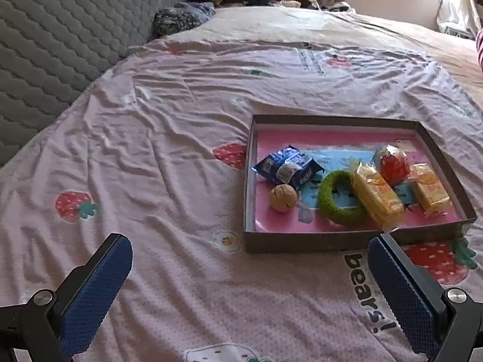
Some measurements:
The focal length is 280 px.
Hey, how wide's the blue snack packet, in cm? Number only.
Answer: 6.3
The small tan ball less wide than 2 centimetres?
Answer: nope
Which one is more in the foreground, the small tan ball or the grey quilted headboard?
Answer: small tan ball
